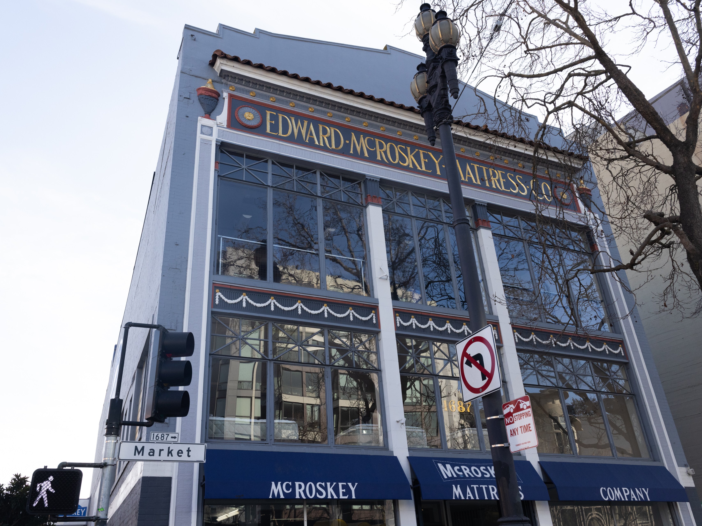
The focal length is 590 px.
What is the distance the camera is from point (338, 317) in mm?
13044

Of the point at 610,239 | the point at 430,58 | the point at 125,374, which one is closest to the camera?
the point at 430,58

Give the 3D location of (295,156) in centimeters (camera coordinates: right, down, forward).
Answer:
(-136, -261, 1444)

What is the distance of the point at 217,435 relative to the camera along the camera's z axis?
10.9 meters

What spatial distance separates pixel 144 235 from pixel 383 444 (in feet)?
41.2

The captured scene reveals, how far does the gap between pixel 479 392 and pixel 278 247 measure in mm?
8047

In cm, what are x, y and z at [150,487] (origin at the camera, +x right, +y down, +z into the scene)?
(-334, 374, 987)

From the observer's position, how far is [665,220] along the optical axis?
33.1ft

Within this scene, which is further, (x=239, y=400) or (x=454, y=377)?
(x=454, y=377)

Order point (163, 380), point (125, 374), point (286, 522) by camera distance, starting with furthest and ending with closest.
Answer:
point (125, 374), point (286, 522), point (163, 380)

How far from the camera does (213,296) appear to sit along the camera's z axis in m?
12.0

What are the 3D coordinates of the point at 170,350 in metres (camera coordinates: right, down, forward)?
(-1.74, 0.85, 5.69)

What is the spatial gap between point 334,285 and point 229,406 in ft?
12.4

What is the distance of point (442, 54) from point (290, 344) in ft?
23.1

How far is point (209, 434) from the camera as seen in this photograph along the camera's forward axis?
10.9 metres

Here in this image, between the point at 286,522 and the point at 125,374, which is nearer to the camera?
the point at 286,522

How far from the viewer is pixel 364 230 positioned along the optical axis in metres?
14.7

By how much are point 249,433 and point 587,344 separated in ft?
32.5

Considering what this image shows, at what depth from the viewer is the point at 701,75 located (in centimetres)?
1380

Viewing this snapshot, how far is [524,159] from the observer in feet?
60.3

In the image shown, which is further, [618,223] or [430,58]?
[618,223]

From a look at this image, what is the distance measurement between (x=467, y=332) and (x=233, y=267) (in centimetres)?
597

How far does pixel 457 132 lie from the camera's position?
16.9m
